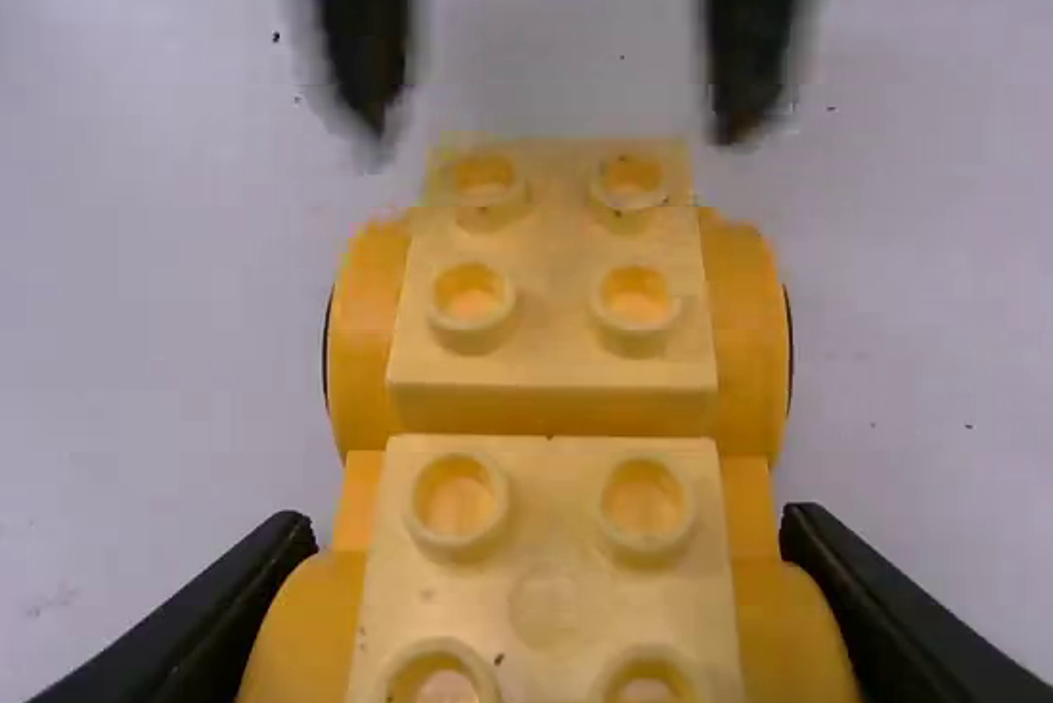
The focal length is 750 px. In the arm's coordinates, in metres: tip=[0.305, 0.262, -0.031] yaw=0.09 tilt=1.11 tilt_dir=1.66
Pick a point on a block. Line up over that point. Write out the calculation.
Block: at (550, 589)
Going straight down, the gripper lands at: (555, 552)
Gap right in the image ≈ 0.000 m
Gap up in the image ≈ -0.013 m
Image right, in the arm's axes = (cos(yaw), sin(yaw)) = (cos(0.09), sin(0.09)) = (0.996, 0.090)
Image up, in the arm's axes = (-sin(yaw), cos(yaw)) = (-0.090, 0.996)
Move = gap right × image right + gap up × image up = 0.000 × (0.996, 0.090) + (-0.013) × (-0.090, 0.996) = (0.001, -0.013) m
Goal = tip + move = (0.305, 0.262) + (0.001, -0.013) = (0.306, 0.249) m
Distance to move = √(0.001² + (-0.013)²) = 0.013 m
Lined up before the move (within 0.02 m)? 0.013 < 0.02, so yes
